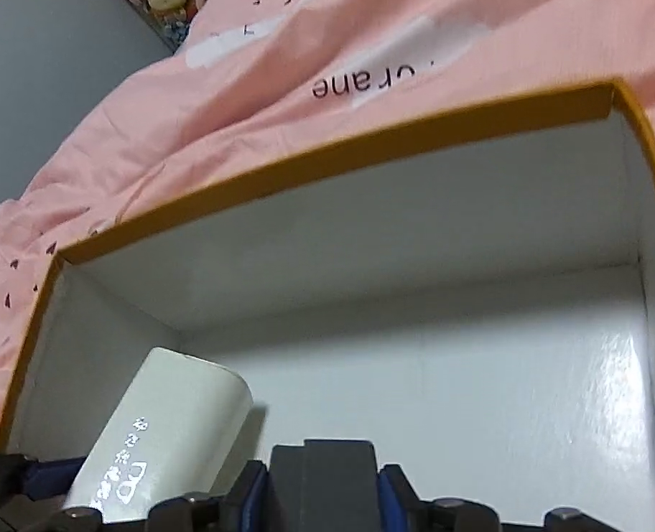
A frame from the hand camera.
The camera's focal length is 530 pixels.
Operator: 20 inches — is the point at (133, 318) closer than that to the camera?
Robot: Yes.
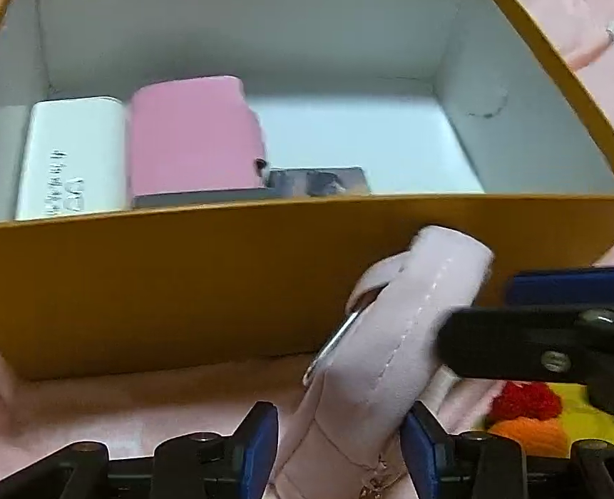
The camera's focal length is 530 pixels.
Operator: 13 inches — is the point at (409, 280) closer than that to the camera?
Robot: Yes.
